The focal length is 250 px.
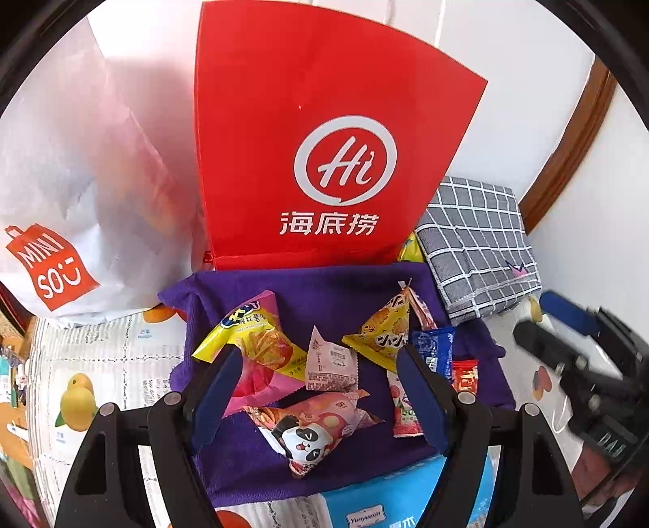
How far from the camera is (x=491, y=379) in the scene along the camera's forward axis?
0.756 feet

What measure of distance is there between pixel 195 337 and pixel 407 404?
7.99 inches

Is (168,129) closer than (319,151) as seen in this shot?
No

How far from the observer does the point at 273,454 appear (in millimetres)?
171

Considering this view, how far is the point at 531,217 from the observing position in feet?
1.496

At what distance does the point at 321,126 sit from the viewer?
14.6 centimetres

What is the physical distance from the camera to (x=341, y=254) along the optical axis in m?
0.268

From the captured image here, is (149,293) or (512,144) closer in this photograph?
(149,293)

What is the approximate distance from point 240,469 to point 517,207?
0.635 metres

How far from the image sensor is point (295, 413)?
154 mm

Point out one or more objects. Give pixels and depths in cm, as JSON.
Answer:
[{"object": "panda packet", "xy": [308, 426], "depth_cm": 14.6}, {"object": "yellow-pink chips bag", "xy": [255, 336], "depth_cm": 18.2}, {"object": "purple towel", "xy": [325, 293], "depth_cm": 27.3}, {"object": "yellow triangular bag", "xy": [385, 328], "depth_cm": 22.7}, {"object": "folded grey checked cloth", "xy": [478, 248], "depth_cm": 32.6}, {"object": "pink-white packet", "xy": [331, 361], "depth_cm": 20.2}]

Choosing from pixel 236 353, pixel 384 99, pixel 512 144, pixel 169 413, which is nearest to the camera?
pixel 169 413

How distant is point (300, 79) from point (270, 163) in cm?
6.6

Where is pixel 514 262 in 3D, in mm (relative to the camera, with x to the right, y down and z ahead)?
(360, -35, 361)

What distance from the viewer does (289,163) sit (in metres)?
0.165

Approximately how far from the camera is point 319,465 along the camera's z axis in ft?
0.549

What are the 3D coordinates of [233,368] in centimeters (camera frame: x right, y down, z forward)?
(-3.8, 3.8, 9.9)

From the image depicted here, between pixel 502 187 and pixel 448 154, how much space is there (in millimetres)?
337
